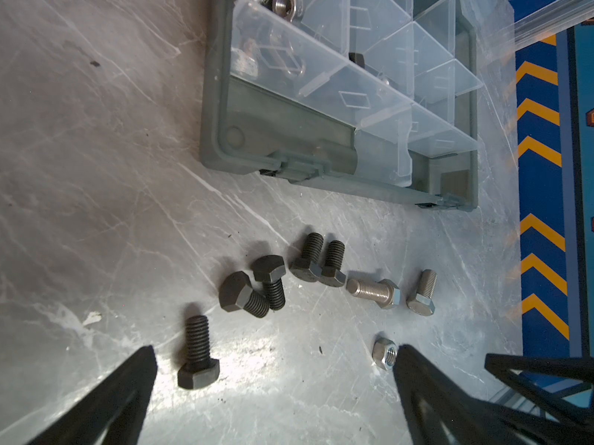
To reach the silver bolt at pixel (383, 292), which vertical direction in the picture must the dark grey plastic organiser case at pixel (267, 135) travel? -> down
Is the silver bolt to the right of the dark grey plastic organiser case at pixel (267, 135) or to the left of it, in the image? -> right
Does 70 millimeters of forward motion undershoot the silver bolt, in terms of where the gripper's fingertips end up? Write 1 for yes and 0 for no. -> 1
